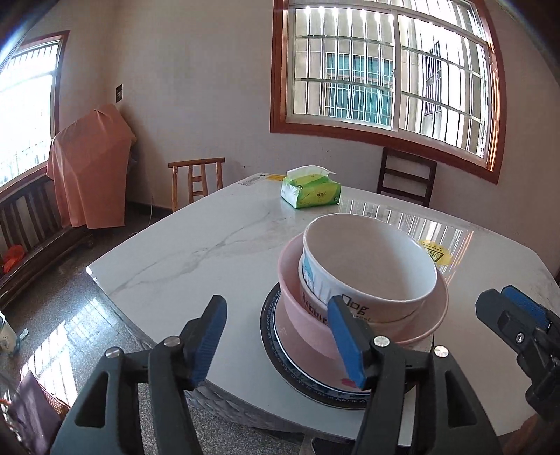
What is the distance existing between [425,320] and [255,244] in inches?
11.94

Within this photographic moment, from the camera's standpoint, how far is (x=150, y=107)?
4.753 ft

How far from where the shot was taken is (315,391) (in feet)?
0.469

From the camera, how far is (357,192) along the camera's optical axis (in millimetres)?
672

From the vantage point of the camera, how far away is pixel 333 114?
4.047 ft

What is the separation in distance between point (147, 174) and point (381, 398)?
2362 millimetres

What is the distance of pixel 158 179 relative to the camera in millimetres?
1806

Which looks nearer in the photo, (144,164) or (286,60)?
(286,60)

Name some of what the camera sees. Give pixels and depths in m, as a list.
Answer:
- top bowl (371, 265): 0.190 m
- pink bowl (307, 332): 0.136 m

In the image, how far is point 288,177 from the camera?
0.538m

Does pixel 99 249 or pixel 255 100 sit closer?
pixel 255 100

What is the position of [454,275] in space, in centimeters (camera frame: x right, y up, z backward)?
(34.4, -6.4, -30.5)

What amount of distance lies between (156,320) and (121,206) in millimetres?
2047

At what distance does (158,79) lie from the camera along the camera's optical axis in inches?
50.40

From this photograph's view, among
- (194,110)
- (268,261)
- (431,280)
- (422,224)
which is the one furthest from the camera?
(194,110)

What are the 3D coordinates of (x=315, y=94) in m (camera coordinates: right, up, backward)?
(0.270, 1.013, -1.204)

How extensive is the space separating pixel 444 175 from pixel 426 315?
4.157 feet

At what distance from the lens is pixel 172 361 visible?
6.2 cm
